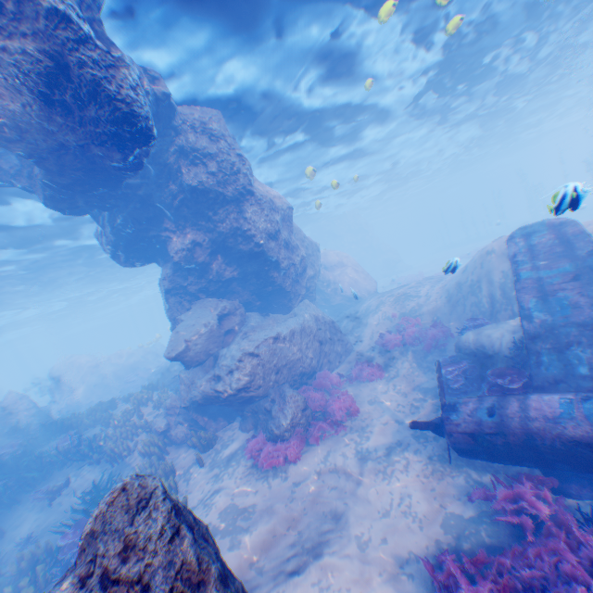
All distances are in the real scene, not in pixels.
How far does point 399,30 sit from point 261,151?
28.7 feet

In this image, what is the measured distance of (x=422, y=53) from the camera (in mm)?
13828

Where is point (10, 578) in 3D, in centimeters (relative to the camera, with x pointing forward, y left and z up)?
(777, 749, -740)

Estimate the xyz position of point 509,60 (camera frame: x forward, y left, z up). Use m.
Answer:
(17.86, -12.81, 14.20)

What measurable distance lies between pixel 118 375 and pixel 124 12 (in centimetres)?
2645

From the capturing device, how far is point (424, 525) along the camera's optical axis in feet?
20.3

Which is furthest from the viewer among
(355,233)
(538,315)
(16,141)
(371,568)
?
(355,233)

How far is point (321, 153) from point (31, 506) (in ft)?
78.3

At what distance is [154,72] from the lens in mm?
9375

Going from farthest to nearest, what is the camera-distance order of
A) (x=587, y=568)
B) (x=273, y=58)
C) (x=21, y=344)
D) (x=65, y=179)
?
(x=21, y=344), (x=273, y=58), (x=65, y=179), (x=587, y=568)

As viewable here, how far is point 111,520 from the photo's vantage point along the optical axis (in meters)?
2.92

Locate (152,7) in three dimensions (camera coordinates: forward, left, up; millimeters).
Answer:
(7570, 3679, 7369)

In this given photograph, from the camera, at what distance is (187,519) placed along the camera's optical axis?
11.5 ft

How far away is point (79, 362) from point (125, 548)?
3288 centimetres

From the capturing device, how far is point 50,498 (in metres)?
10.9

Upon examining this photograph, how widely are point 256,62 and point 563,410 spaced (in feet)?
44.0

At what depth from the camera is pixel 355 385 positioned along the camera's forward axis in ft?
41.7

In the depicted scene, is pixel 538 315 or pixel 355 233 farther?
pixel 355 233

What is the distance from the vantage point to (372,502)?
714cm

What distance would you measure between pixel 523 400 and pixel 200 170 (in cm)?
1204

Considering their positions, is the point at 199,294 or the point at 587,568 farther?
the point at 199,294

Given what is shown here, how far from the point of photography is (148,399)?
15672 mm

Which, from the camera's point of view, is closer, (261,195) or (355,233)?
(261,195)
